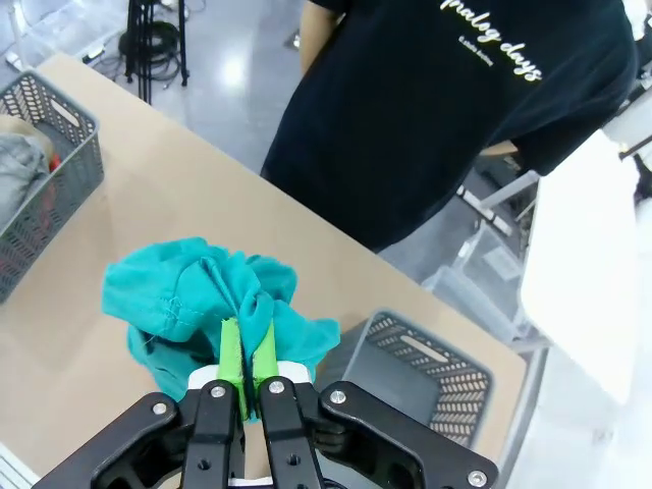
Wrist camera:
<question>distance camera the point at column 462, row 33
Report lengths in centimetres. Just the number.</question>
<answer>35.4</answer>
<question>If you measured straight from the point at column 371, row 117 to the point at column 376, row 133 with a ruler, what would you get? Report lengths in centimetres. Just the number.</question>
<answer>2.6</answer>
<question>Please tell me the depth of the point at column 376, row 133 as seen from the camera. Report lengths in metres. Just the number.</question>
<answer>0.513</answer>
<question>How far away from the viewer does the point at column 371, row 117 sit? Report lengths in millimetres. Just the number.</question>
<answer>497</answer>
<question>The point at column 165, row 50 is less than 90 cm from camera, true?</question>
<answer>nope</answer>
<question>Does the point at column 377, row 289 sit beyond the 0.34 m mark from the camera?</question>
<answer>yep</answer>
